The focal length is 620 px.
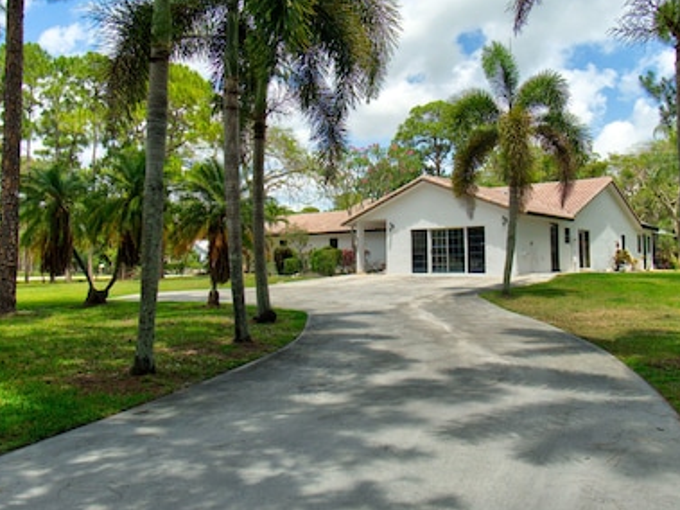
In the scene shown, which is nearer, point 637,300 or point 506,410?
point 506,410

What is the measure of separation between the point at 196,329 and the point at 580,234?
25078 millimetres

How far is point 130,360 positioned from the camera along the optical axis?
30.2 feet

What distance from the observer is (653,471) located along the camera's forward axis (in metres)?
4.32

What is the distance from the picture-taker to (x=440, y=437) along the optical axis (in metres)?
5.22

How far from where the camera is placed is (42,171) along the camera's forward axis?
16.9 meters

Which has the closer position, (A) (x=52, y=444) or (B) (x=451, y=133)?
(A) (x=52, y=444)

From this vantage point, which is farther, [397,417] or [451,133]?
[451,133]

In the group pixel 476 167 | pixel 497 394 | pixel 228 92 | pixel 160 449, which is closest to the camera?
pixel 160 449

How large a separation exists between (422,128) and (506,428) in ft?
148

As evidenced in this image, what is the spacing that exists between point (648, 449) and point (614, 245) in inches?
1287

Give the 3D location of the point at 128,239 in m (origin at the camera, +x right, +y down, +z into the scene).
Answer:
(-5.62, -0.43, 16.99)

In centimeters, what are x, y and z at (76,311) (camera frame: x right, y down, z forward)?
(-657, 138, 1612)

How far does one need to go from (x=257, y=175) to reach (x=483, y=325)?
5.38m

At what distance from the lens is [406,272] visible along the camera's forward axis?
96.7 ft

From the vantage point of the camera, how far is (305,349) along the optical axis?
1021cm

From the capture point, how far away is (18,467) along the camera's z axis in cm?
486

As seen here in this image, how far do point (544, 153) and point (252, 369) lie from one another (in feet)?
44.3

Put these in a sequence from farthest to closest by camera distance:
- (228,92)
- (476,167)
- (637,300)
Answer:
(476,167) > (637,300) > (228,92)

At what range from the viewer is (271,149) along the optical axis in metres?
34.9

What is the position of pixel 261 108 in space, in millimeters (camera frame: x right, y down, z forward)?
(-1544, -2900, 12281)

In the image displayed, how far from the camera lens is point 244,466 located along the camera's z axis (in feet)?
15.3

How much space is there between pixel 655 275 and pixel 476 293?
1033cm
